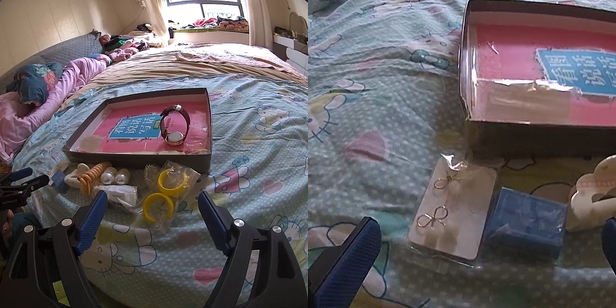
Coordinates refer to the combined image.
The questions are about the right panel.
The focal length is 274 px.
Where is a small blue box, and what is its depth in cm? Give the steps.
Location: (526, 221)
Edges: (489, 214), (564, 233)
Span in pixels = sqrt((564 - 489)^2 + (233 - 214)^2) = 77 px
Physical span ≈ 4.3 cm
Depth = focal length * physical span / span in pixels = 274 * 4.3 / 77 = 15.3 cm
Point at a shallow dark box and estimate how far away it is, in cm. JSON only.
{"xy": [606, 141], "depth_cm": 18.9}
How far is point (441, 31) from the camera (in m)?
0.323
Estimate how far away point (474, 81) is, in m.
0.258
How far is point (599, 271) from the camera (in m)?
0.138
